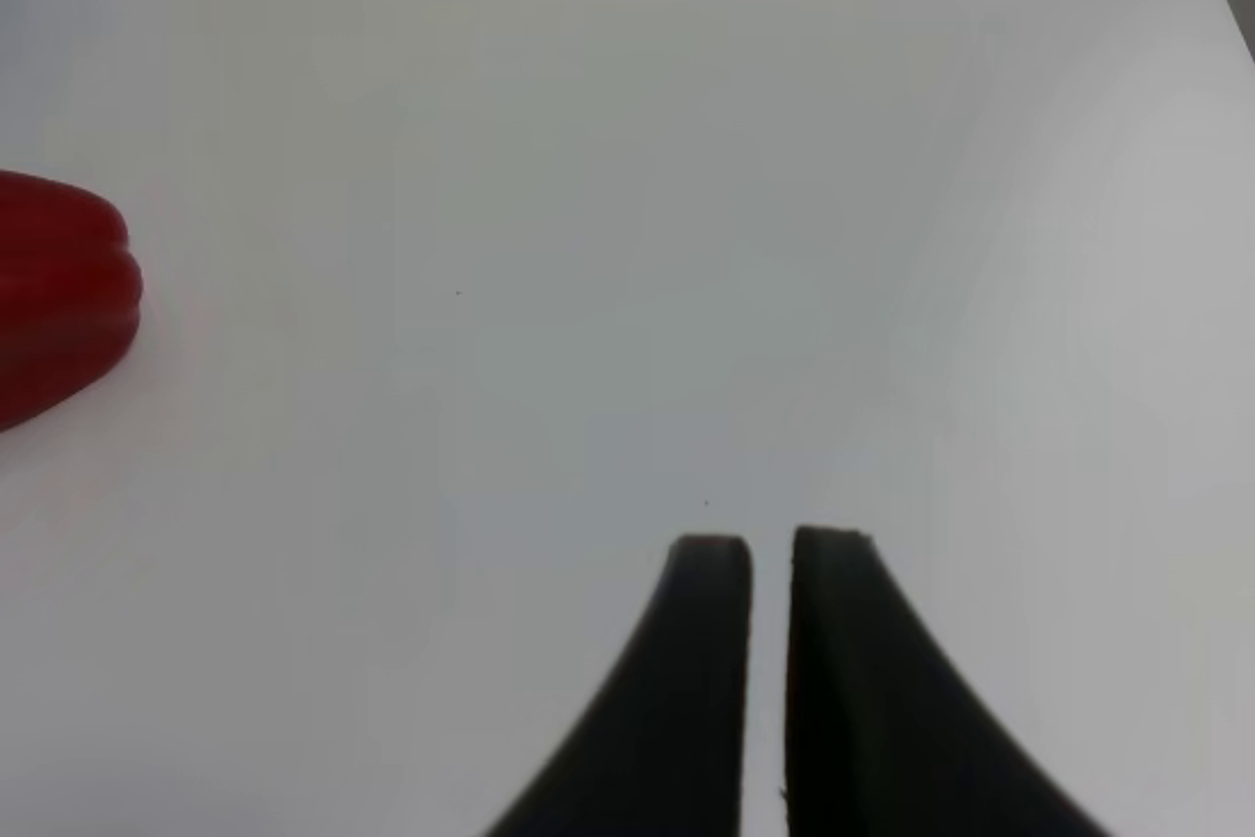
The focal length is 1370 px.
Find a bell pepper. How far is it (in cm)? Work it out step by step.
Pixel: (69, 267)
Endpoints: (70, 188), (70, 395)
Span in the image = 395 - 188 = 207 px
Actual span ≈ 6.7 cm
Distance = focal length × actual span / span in the image = 1370 × 6.7 / 207 = 44.3 cm
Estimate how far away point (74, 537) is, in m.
0.421
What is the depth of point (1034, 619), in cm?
10.6
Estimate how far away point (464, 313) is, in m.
0.482
